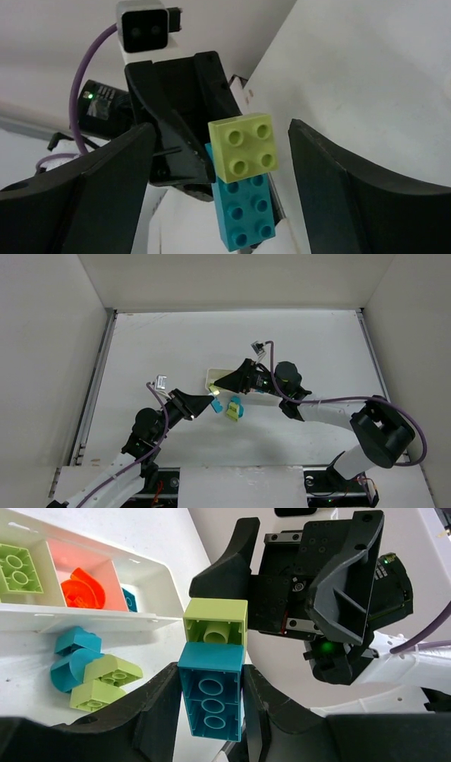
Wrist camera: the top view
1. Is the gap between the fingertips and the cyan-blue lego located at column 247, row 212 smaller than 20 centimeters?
yes
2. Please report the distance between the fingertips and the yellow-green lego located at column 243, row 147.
The gap is 19 millimeters.
